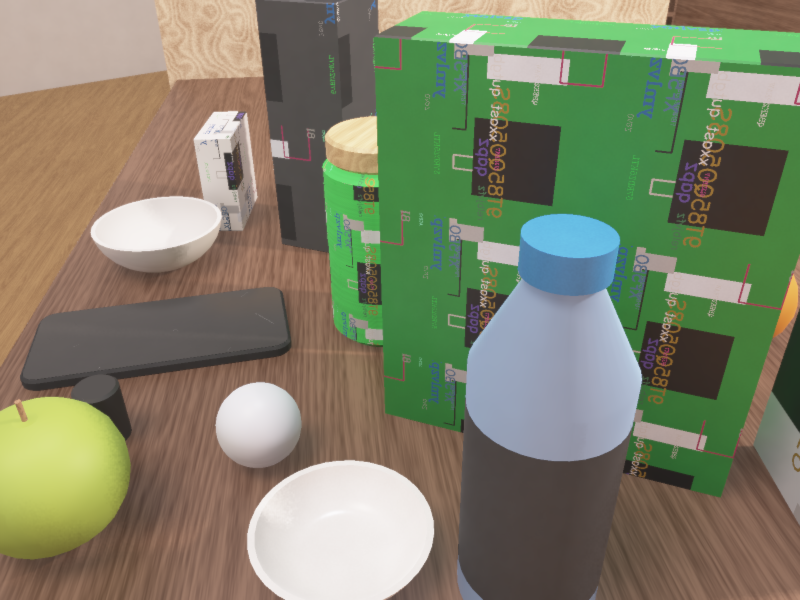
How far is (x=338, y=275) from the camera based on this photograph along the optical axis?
434mm

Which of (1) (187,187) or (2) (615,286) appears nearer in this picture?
(2) (615,286)

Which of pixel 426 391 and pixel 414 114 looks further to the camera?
pixel 426 391

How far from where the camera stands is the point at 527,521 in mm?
247

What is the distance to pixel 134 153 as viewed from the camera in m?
0.761

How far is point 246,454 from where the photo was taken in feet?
1.127

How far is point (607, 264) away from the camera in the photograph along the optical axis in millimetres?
212

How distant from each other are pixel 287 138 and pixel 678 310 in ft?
1.062

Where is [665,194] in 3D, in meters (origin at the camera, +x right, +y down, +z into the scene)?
(0.105, -0.042, 0.281)

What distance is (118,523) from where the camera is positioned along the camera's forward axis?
336 mm

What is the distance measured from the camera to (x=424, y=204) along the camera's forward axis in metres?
0.323

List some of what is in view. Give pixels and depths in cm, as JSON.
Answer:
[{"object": "bottle", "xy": [547, 421], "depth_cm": 22.2}, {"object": "box", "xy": [227, 167], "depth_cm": 56.9}]

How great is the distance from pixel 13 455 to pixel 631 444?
0.277 metres

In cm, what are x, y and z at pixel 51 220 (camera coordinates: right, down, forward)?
(-99.6, -22.7, 203.0)

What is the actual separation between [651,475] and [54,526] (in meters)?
0.274

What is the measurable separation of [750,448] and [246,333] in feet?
0.983

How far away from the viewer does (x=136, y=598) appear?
302mm
